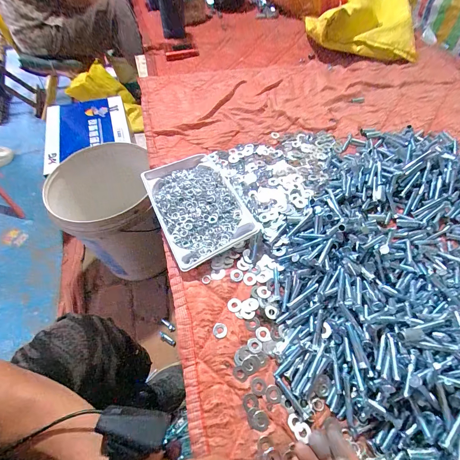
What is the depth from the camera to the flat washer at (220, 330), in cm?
41.7
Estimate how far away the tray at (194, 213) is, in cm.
52.4
